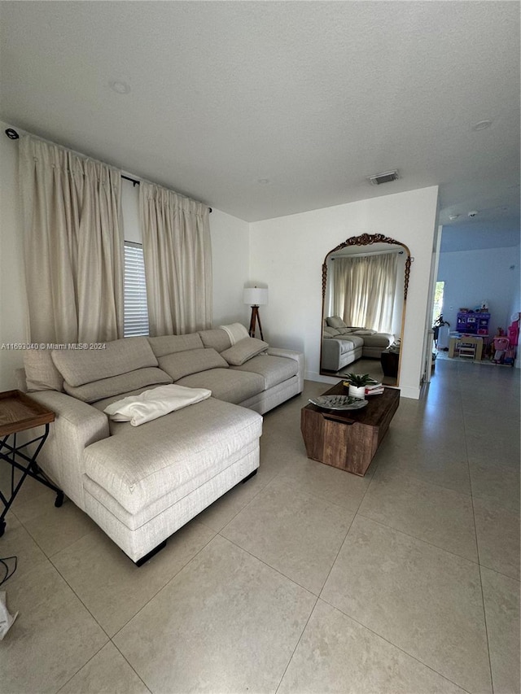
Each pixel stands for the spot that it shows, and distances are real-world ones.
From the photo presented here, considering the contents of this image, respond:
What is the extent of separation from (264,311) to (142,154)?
274 cm

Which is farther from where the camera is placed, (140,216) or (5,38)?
(140,216)

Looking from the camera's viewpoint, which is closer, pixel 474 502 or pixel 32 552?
pixel 32 552

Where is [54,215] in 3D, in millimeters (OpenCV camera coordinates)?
(-1765, -1128, 2301)

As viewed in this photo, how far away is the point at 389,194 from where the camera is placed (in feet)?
11.0

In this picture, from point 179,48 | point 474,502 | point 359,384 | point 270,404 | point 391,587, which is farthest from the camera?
point 270,404

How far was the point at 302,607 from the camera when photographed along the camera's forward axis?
1.11 m

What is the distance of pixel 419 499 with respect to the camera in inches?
67.9

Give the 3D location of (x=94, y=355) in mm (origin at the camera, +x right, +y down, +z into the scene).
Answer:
(-1305, 70, 2109)

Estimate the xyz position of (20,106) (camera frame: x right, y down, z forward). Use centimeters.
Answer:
(-166, -167, 187)

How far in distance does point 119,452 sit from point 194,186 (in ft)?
9.96

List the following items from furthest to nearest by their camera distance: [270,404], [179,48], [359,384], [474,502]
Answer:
[270,404] > [359,384] > [474,502] > [179,48]

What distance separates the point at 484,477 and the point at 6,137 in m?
4.39

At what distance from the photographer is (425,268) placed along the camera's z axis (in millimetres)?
3303

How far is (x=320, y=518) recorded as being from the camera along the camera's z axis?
1.56 metres

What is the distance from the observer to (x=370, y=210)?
3543 millimetres

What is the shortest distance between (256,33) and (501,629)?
2.85 m

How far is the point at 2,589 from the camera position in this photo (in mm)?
1161

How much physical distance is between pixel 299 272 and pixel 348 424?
2.85m

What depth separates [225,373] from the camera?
2736mm

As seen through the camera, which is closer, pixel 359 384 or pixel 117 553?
pixel 117 553

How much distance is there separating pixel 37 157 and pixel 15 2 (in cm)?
114

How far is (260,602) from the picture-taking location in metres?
1.13
